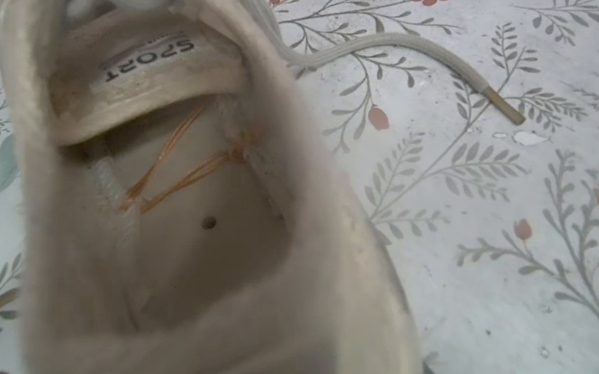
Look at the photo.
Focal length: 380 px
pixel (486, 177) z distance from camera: 13.6 centimetres
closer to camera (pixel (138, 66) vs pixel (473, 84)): Pixel (138, 66)
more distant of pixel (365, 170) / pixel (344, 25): Pixel (344, 25)
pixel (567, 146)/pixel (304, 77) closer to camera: Pixel (567, 146)
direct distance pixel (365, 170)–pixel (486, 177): 4.0 centimetres
